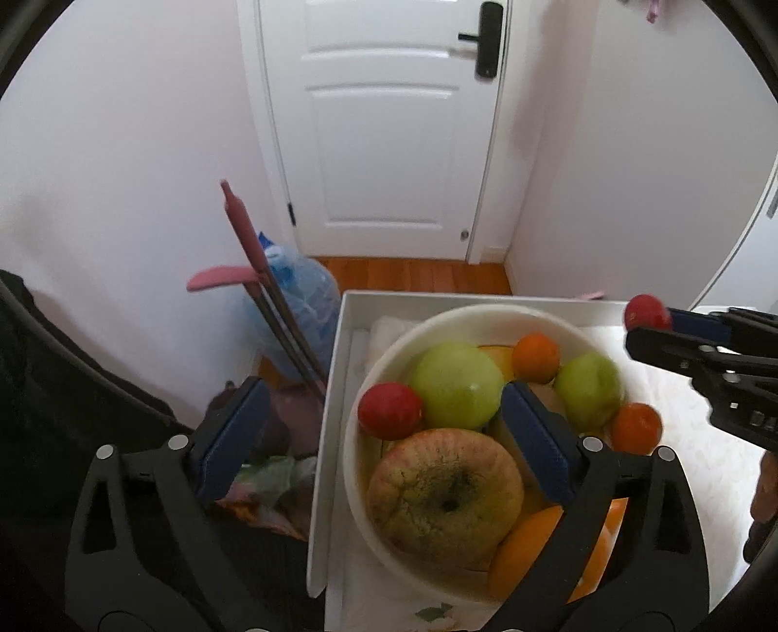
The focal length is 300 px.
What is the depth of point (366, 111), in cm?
82.9
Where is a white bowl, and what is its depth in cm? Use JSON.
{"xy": [476, 323], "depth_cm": 20.0}
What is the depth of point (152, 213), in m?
0.46
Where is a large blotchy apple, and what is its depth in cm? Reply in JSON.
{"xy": [447, 492], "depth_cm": 9.9}
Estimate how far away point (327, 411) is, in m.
0.15
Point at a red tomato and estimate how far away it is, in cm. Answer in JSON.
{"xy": [390, 409], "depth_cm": 13.5}
